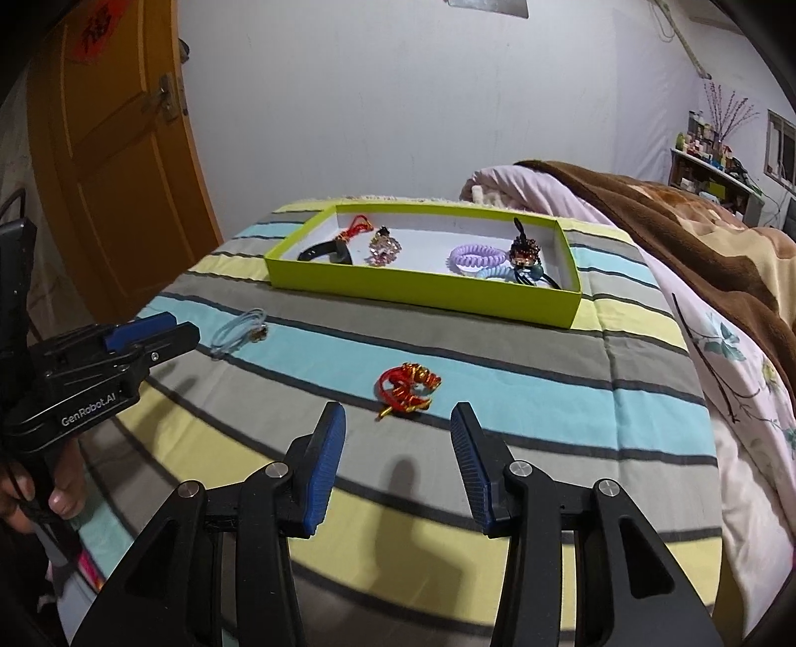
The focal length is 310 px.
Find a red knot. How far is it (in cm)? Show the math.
Position in the image: (408, 388)
Opposite edges: (376, 395), (440, 380)
Apparent size = √((440 - 376)² + (395 - 380)²) = 66 px
Actual size ≈ 3.9 cm
Distance = focal length × actual size / apparent size = 310 × 3.9 / 66 = 18.3 cm
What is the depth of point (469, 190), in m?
0.72
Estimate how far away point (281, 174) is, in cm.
111.5
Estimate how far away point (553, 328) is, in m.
0.21
